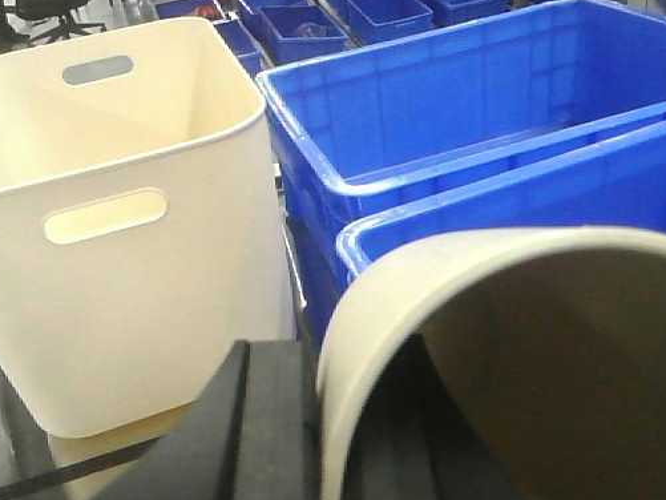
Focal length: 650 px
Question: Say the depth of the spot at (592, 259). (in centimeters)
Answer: 13.1 cm

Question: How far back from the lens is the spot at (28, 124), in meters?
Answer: 0.692 m

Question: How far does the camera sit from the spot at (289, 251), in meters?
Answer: 0.684 m

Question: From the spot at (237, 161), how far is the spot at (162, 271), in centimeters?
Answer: 9.5 cm

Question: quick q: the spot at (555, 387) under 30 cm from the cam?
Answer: yes

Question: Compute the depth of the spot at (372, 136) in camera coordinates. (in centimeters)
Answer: 77.9 cm

